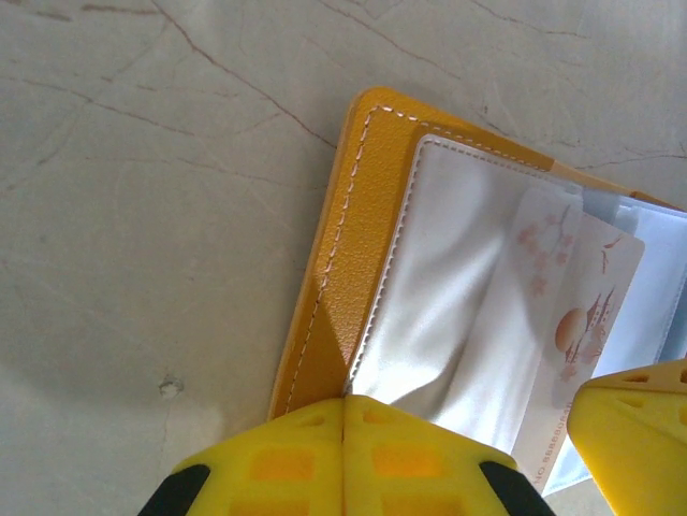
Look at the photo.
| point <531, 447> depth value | 12.2 centimetres |
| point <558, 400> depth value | 12.2 centimetres |
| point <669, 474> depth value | 8.6 centimetres |
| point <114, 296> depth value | 6.7 centimetres |
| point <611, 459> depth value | 10.0 centimetres |
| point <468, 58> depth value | 8.9 centimetres |
